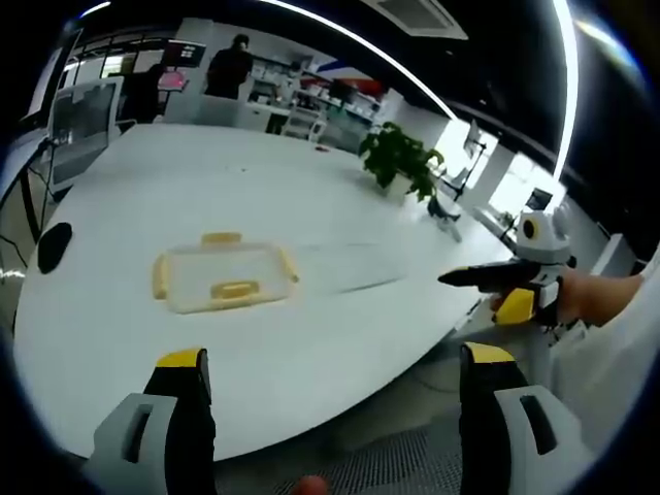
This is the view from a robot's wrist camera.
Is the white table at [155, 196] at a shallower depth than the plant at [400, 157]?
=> Yes.
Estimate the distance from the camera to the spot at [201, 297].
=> Maybe 0.228m.
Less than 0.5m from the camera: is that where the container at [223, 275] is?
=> Yes.
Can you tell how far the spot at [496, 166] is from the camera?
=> The spot at [496, 166] sits about 4.110m away.
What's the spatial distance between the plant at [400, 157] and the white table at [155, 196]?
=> 0.779m or so.
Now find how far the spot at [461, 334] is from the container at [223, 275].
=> About 0.431m.
